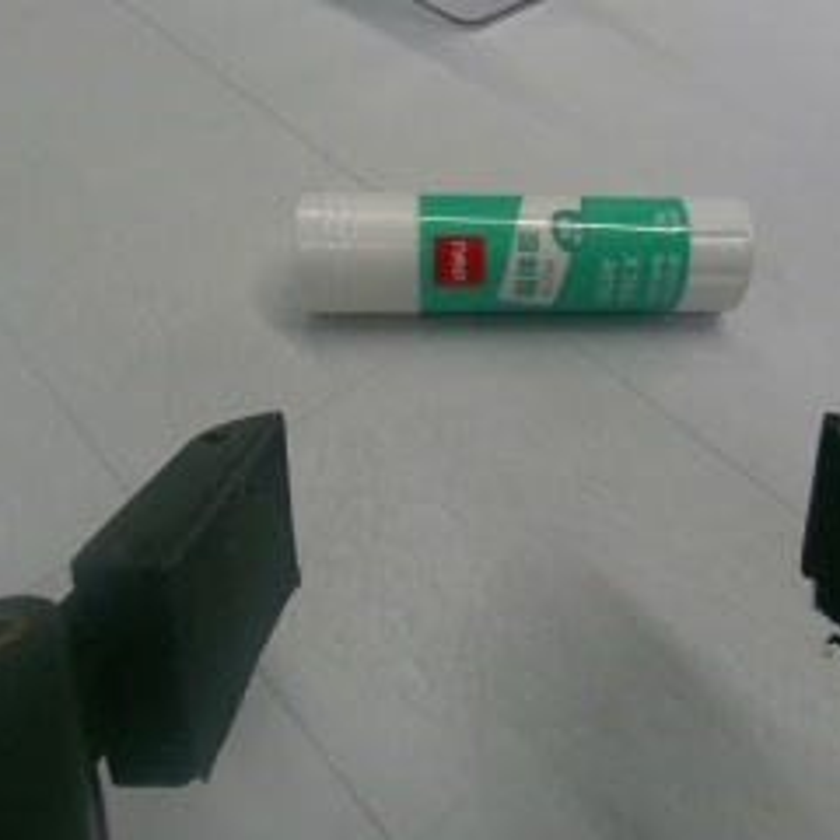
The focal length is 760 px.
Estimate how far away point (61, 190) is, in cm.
19.4
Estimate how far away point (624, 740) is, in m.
0.12
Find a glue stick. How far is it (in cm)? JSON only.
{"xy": [404, 253], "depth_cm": 15.6}
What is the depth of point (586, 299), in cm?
16.4
